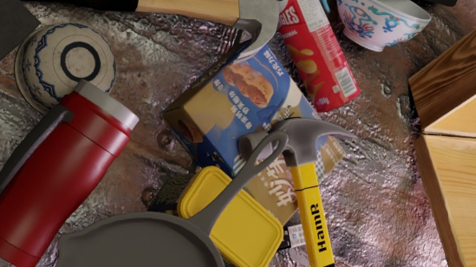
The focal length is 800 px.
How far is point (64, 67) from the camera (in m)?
0.887
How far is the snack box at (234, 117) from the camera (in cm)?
103.5
